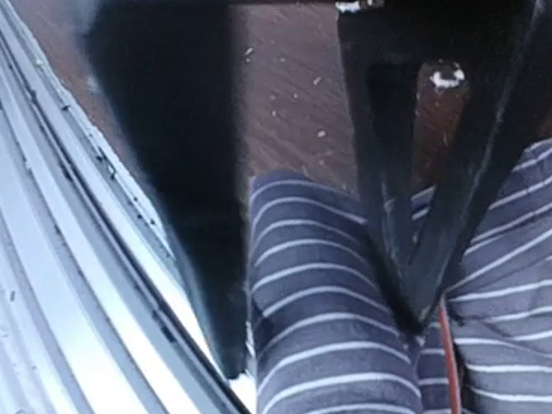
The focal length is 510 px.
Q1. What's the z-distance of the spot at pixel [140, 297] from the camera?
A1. Roughly 18.6 cm

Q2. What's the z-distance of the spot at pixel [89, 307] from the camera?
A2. Roughly 19.4 cm

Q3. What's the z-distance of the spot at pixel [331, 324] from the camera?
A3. Roughly 9.6 cm

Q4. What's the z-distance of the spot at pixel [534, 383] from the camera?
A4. Roughly 11.0 cm

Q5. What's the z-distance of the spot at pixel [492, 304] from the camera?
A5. Roughly 12.2 cm

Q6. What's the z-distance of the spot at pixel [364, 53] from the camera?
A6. Roughly 12.2 cm

